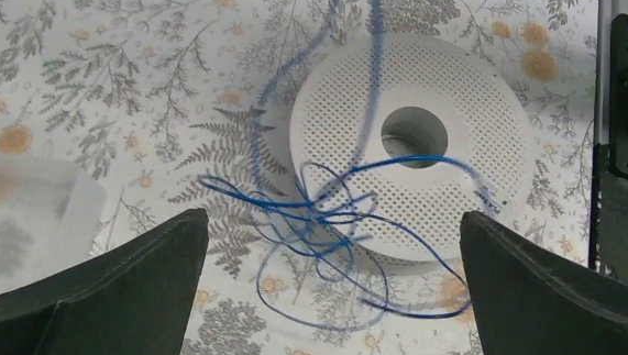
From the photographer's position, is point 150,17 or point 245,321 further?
point 150,17

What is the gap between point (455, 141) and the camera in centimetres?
37.6

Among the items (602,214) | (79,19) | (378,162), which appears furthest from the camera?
(79,19)

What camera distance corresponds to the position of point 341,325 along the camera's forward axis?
38.8cm

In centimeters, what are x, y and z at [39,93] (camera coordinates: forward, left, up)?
(44.5, 25.3, 7.7)

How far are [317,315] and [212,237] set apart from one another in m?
0.11

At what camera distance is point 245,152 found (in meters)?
0.43

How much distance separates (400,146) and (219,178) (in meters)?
0.17

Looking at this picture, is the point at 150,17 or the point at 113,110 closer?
the point at 113,110

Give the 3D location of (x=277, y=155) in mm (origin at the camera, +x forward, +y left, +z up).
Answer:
(436, 32, 20)

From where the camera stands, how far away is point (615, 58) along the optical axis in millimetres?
482

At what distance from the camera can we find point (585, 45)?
0.50 metres

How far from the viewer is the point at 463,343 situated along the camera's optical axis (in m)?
0.39

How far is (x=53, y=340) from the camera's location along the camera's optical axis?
0.239ft

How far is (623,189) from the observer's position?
17.26 inches

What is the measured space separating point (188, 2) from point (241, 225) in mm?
245

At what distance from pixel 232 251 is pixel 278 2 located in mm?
265

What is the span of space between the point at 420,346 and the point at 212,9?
14.95 inches

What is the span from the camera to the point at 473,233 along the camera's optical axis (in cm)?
13.5

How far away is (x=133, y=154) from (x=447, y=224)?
0.909 feet

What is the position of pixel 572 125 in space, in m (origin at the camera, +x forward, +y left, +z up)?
(0.463, -0.263, 0.052)

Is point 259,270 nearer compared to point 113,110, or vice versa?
point 259,270

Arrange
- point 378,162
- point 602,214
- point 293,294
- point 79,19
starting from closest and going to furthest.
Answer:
point 378,162
point 293,294
point 602,214
point 79,19
